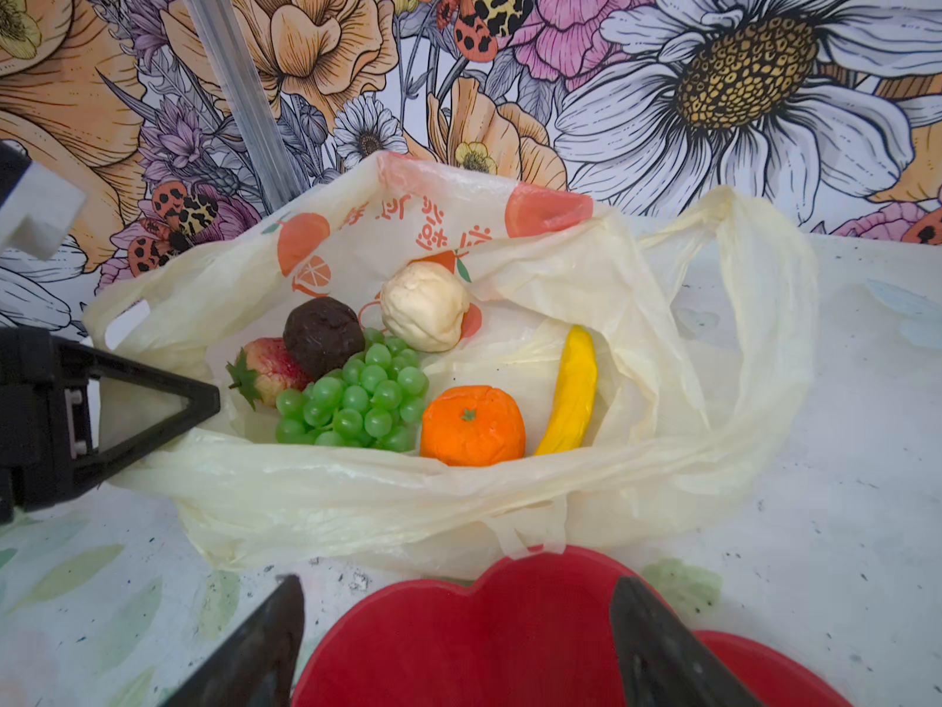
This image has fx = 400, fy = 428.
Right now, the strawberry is 25.3 centimeters from the gripper tips.
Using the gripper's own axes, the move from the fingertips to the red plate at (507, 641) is 2.4 centimeters right, 9.8 centimeters down and 5.0 centimeters forward.
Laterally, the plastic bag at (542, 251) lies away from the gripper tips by 6.3 centimeters right.
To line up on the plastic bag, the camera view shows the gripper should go up.
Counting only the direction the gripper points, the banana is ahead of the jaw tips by 16.0 centimeters.
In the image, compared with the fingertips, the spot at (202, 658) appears lower.
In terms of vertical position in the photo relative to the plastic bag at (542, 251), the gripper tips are further down.
